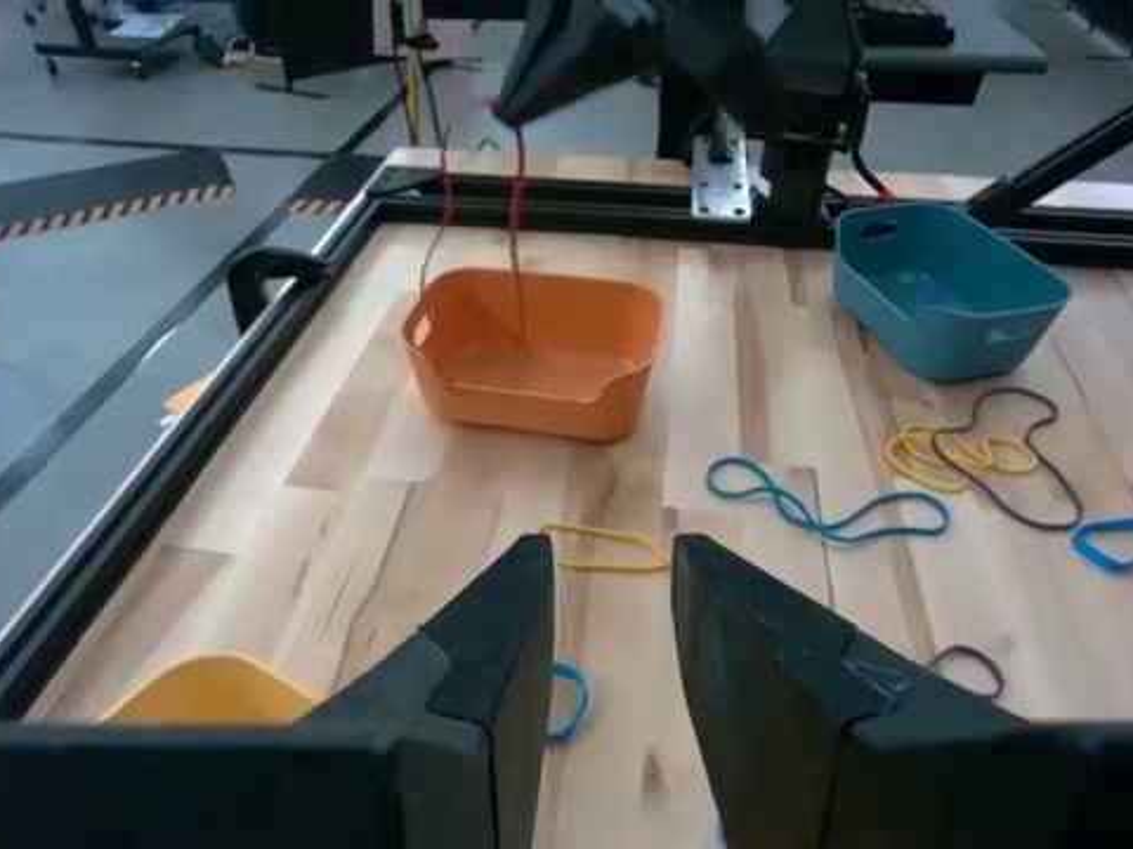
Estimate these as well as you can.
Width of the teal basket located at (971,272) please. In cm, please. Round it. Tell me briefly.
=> Close to 16 cm.
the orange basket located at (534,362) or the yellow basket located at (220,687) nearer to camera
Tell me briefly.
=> Closer: the yellow basket
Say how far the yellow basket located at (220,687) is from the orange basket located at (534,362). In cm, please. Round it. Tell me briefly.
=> My estimate is 30 cm.
